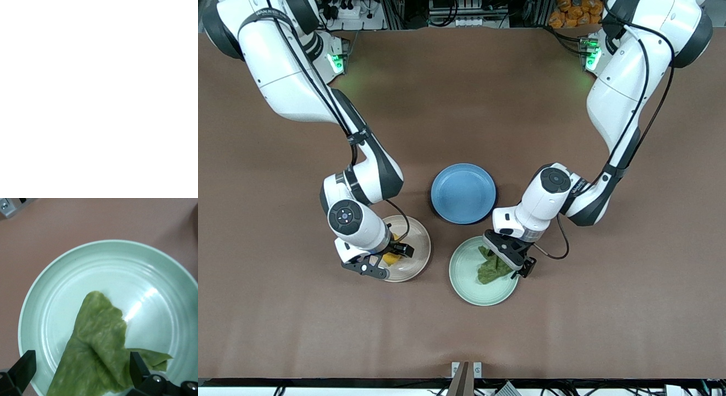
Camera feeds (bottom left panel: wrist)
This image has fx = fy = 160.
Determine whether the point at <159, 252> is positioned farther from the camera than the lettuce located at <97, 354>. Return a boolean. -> true
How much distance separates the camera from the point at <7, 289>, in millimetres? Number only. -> 216
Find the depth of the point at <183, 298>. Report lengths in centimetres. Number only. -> 18
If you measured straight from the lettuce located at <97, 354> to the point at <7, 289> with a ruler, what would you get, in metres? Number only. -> 0.15
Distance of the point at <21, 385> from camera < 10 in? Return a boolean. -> true
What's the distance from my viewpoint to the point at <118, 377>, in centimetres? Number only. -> 15
